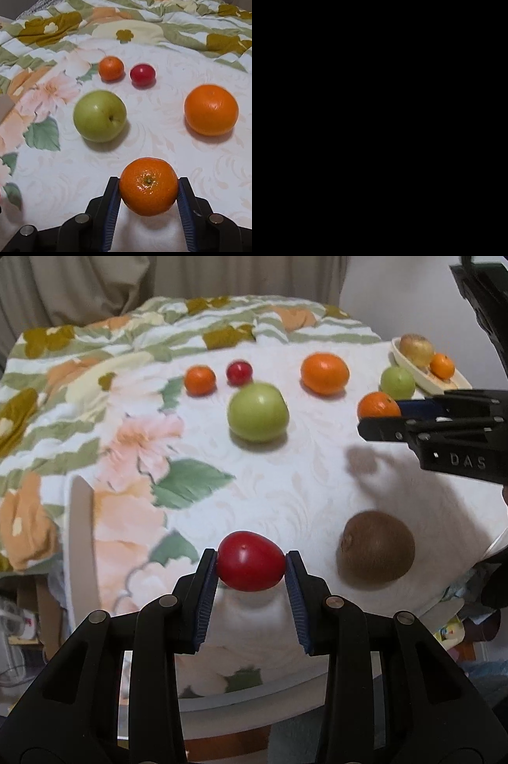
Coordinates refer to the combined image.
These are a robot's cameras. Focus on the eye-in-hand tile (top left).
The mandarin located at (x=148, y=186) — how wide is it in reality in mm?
35 millimeters
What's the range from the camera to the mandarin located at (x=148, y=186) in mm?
100 millimeters
